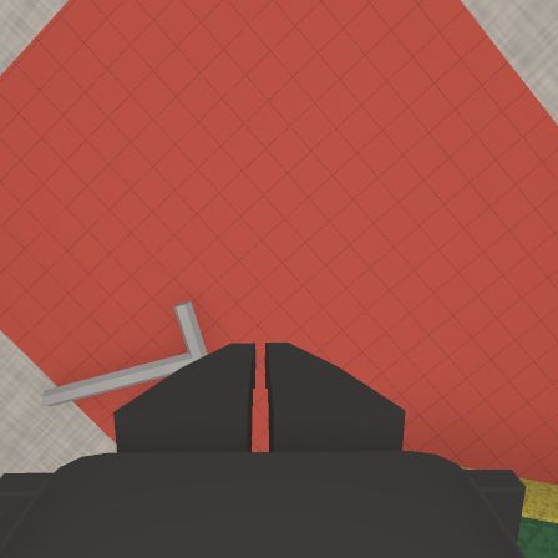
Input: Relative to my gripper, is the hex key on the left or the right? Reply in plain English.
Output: The hex key lies to the gripper's left.
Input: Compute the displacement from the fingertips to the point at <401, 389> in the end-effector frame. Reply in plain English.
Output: Getting the fingertips onto the point at <401, 389> requires moving 6.2 cm right, 3.5 cm down and 4.8 cm forward.
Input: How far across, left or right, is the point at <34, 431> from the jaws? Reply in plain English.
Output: Lining my fingers up with the point at <34, 431> takes a sideways move of 10.4 cm left.
